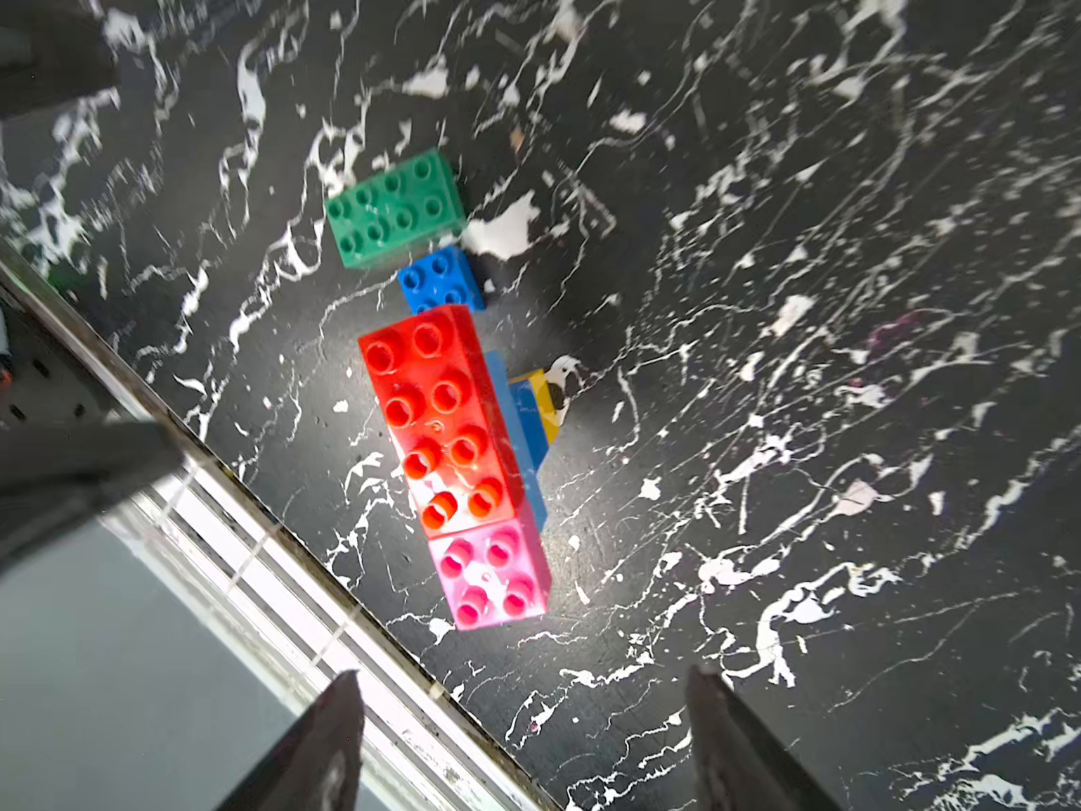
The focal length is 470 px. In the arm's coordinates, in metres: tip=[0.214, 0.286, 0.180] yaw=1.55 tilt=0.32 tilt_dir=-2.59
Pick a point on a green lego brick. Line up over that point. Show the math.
Green lego brick: at (400, 209)
Where the gripper would land: (587, 463)
Gap right in the image ~ -0.091 m
Gap up in the image ~ 0.119 m
Image right, in the arm's axes = (cos(yaw), sin(yaw)) = (cos(1.55), sin(1.55)) = (0.021, 1.000)
Image up, in the arm's axes = (-sin(yaw), cos(yaw)) = (-1.000, 0.021)
Move = gap right * image right + gap up * image up = -0.091 * (0.021, 1.000) + 0.119 * (-1.000, 0.021) = (-0.121, -0.089) m
New position = tip + move = (0.214, 0.286) + (-0.121, -0.089) = (0.093, 0.197) m
Distance to move = sqrt((-0.121)**2 + (-0.089)**2) = 0.150 m
Lined up to begin with (within 0.02 m)? 0.150 >= 0.02, so no
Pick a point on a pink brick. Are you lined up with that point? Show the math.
Pink brick: at (489, 560)
Where the gripper would land: (587, 463)
Gap right in the image ~ -0.023 m
Gap up in the image ~ 0.001 m
Image right, in the arm's axes = (cos(yaw), sin(yaw)) = (cos(1.55), sin(1.55)) = (0.021, 1.000)
Image up, in the arm's axes = (-sin(yaw), cos(yaw)) = (-1.000, 0.021)
Move = gap right * image right + gap up * image up = -0.023 * (0.021, 1.000) + 0.001 * (-1.000, 0.021) = (-0.001, -0.023) m
New position = tip + move = (0.214, 0.286) + (-0.001, -0.023) = (0.213, 0.263) m
Distance to move = sqrt((-0.001)**2 + (-0.023)**2) = 0.023 m
Lined up (within 0.02 m)? 0.023 >= 0.02, so no
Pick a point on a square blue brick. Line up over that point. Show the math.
Square blue brick: at (438, 279)
Where the gripper would land: (587, 463)
Gap right in the image ~ -0.075 m
Gap up in the image ~ 0.089 m
Image right, in the arm's axes = (cos(yaw), sin(yaw)) = (cos(1.55), sin(1.55)) = (0.021, 1.000)
Image up, in the arm's axes = (-sin(yaw), cos(yaw)) = (-1.000, 0.021)
Move = gap right * image right + gap up * image up = -0.075 * (0.021, 1.000) + 0.089 * (-1.000, 0.021) = (-0.091, -0.073) m
New position = tip + move = (0.214, 0.286) + (-0.091, -0.073) = (0.123, 0.213) m
Distance to move = sqrt((-0.091)**2 + (-0.073)**2) = 0.117 m
Lined up to begin with (within 0.02 m)? 0.117 >= 0.02, so no
